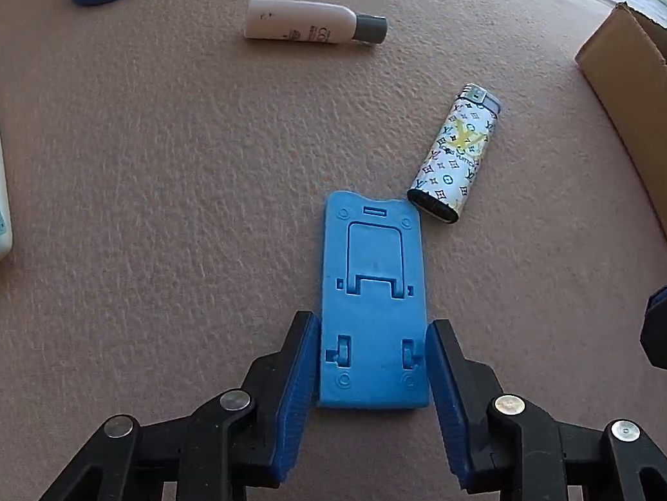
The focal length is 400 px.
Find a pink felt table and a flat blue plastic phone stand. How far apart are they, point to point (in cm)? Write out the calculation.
Pink felt table: pixel (165, 143), depth ≈ 13.9 cm
Flat blue plastic phone stand: pixel (372, 298), depth ≈ 13.0 cm
Gap across the image ≈ 9.9 cm
Depth gap = 13.9 − 13.0 = 0.9 cm
Straight-line distance = √(gap across the image² + depth gap²) = √(9.9² + 0.9²) = 9.9 cm
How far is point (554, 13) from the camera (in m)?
0.304
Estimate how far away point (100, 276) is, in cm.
11.1
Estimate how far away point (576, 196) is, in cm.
19.6
